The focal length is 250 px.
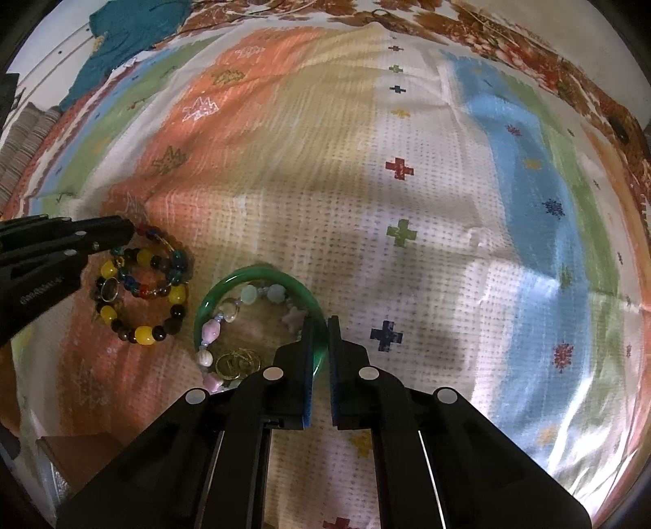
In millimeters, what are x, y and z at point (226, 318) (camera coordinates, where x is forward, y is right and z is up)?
(126, -53, -28)

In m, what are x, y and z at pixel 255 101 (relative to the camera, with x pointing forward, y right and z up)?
(0.189, -0.065, 0.153)

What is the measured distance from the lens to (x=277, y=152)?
0.160 meters

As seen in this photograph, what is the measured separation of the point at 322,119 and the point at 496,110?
211 millimetres

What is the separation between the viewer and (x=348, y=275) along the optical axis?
13.2 centimetres

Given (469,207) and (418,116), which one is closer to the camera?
(469,207)

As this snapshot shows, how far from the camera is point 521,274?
0.396ft

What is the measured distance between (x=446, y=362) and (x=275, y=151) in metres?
0.171

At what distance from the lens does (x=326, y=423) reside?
10.7 centimetres

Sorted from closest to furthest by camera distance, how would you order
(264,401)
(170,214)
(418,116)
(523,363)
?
(264,401) < (523,363) < (170,214) < (418,116)

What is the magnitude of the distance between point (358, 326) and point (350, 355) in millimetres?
32

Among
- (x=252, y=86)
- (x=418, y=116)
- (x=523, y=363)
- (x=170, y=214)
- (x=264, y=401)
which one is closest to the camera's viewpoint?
(x=264, y=401)

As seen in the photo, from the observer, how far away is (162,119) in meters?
0.190

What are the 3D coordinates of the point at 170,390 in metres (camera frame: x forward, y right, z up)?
(0.113, -0.091, -0.072)

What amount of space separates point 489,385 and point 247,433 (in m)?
0.128

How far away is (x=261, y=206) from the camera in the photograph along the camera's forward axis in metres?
0.139

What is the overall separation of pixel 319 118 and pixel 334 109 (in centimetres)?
1.8

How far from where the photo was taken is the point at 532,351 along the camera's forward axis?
11.2cm

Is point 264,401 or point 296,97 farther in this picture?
point 296,97

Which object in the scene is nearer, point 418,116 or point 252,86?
point 418,116

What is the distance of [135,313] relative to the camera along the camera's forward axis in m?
0.130

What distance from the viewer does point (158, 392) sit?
4.40 inches

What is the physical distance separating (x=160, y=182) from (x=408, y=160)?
0.187 m
